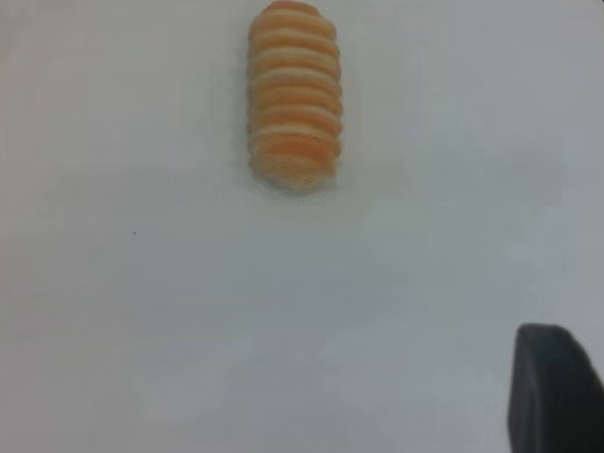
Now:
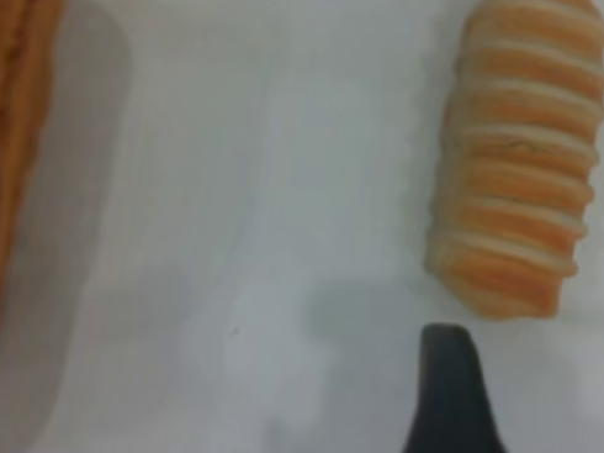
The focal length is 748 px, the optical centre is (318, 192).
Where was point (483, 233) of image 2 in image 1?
[273, 124]
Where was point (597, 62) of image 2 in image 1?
[325, 35]
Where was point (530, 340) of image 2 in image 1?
[330, 201]
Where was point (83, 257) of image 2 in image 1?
[26, 209]
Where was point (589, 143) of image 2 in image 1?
[330, 74]
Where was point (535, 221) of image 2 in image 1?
[302, 111]
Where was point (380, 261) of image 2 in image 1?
[225, 176]
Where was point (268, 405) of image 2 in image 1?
[164, 269]
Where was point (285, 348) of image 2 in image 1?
[170, 236]
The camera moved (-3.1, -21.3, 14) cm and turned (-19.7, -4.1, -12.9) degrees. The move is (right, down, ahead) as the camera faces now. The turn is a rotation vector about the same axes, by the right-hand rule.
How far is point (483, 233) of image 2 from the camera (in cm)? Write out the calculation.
Match in image 1: (273, 124)
Lens distortion: small
With the camera's turn undone = (273, 124) rotated by (19.7, 4.1, 12.9) degrees = (374, -156)
Parallax in y = -156 - 233 = -389 px
Pixels from centre = -156 - 192 = -348 px
Depth = (focal length * move down - pixels from centre * move ahead) / parallax = (748 * (-21.3) - (-348) * 14) / (-389) = (-15932.4 - (-4872)) / (-389) = -11060.4 / (-389) = 28.4 cm
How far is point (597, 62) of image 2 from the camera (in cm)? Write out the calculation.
Match in image 1: (325, 35)
Lens distortion: small
With the camera's turn undone = (325, 35) rotated by (19.7, 4.1, 12.9) degrees = (456, -253)
Parallax in y = -253 - 62 = -315 px
Pixels from centre = -253 - 192 = -445 px
Depth = (focal length * move down - pixels from centre * move ahead) / parallax = (748 * (-21.3) - (-445) * 14) / (-315) = (-15932.4 - (-6230)) / (-315) = -9702.4 / (-315) = 30.8 cm
